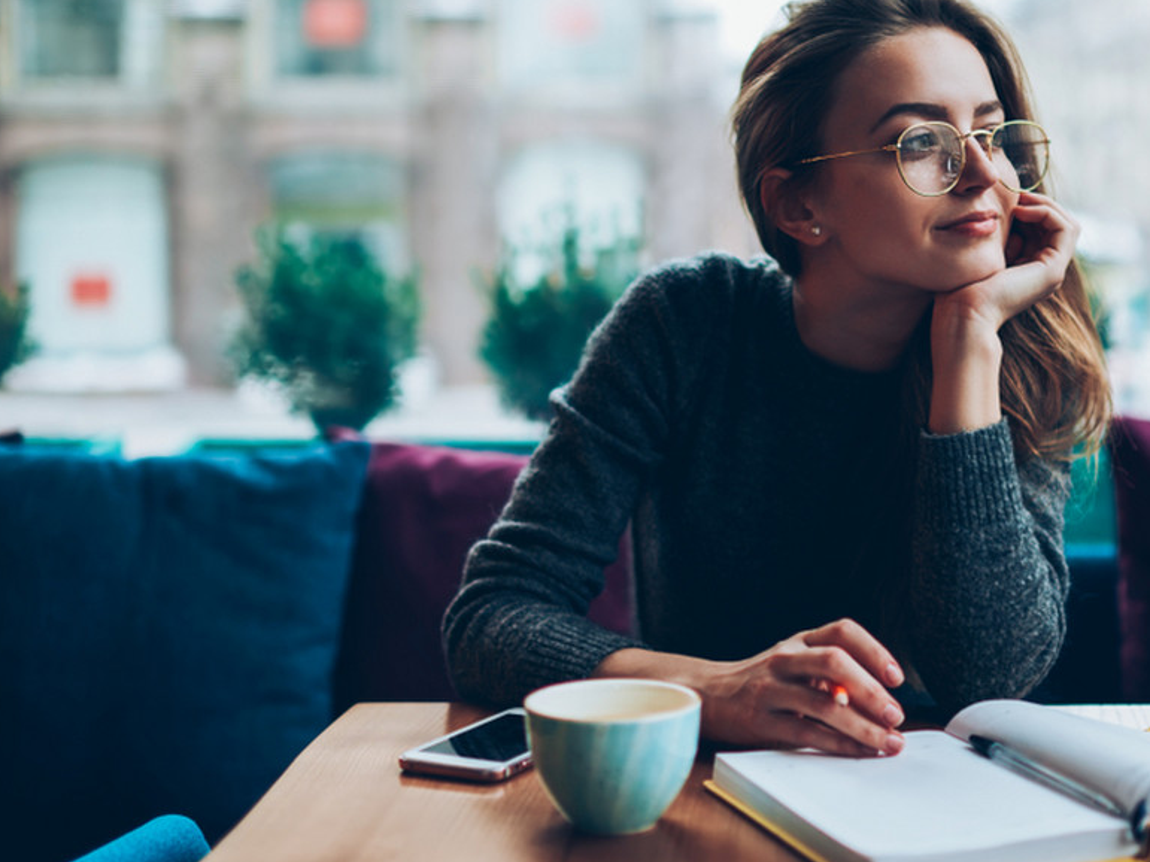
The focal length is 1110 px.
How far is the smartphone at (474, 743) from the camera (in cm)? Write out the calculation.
Edge pixels: (400, 768), (525, 715)
Real size parallel to the image plane ≈ 10.0 cm
Apparent size = √((525 − 400)² + (768 − 715)²) = 136 px
Depth = focal length × real size ÷ apparent size = 1110 × 10.0 ÷ 136 = 81.6 cm
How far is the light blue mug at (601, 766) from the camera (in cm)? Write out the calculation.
Edge pixels: (527, 741), (699, 741)
Real size parallel to the image plane ≈ 10.3 cm
Apparent size = 699 − 527 = 172 px
Depth = focal length × real size ÷ apparent size = 1110 × 10.3 ÷ 172 = 66.5 cm
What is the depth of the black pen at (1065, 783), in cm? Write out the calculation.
Edge pixels: (970, 735), (1147, 833)
Real size parallel to the image plane ≈ 13.4 cm
Apparent size = √((1147 − 970)² + (833 − 735)²) = 202 px
Depth = focal length × real size ÷ apparent size = 1110 × 13.4 ÷ 202 = 73.6 cm
